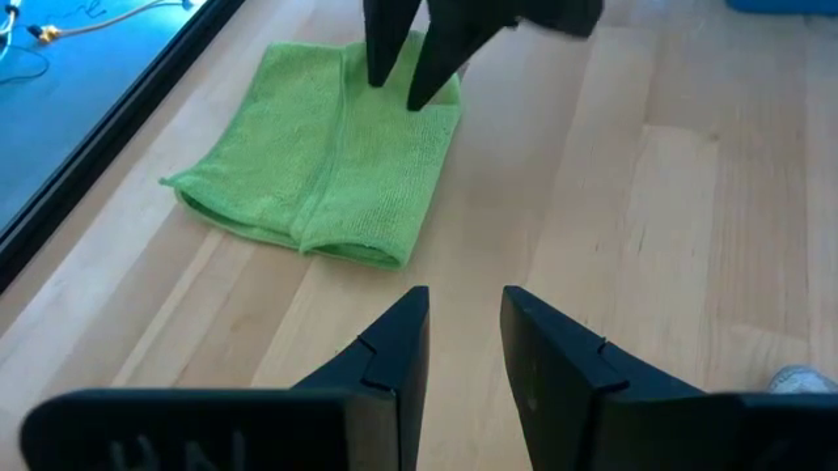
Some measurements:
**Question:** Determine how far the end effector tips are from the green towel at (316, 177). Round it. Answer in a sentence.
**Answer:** The Euclidean distance from the gripper fingertips to the green towel at (316, 177) is 10 in.

